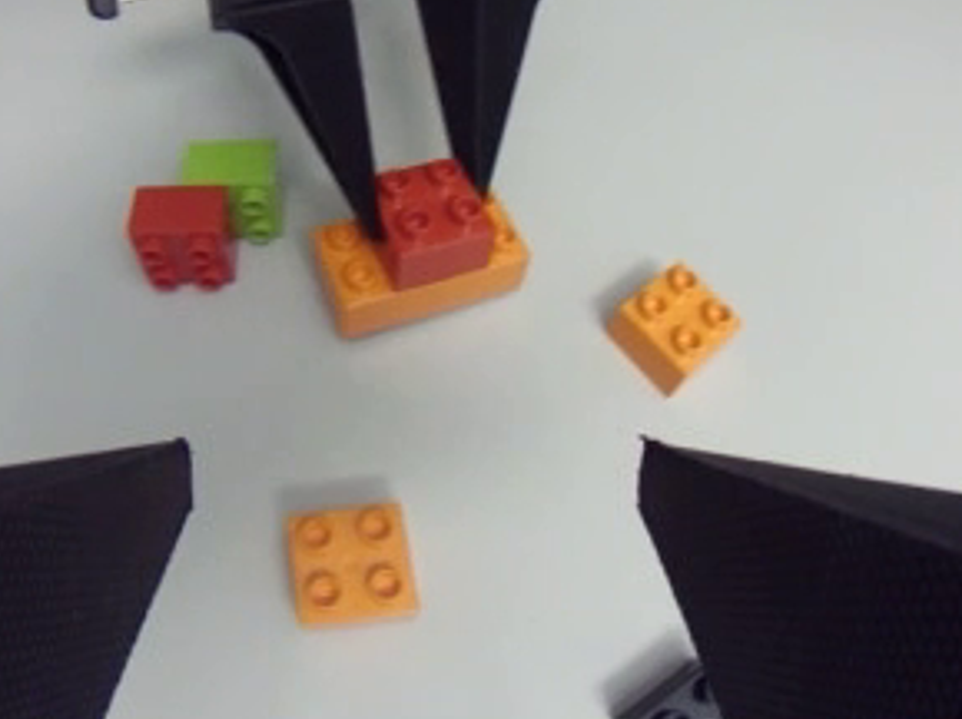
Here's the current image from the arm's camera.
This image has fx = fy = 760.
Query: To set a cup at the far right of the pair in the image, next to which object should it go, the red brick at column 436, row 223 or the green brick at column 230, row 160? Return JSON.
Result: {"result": "the red brick"}
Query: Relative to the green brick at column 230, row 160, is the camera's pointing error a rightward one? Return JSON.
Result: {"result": "yes"}
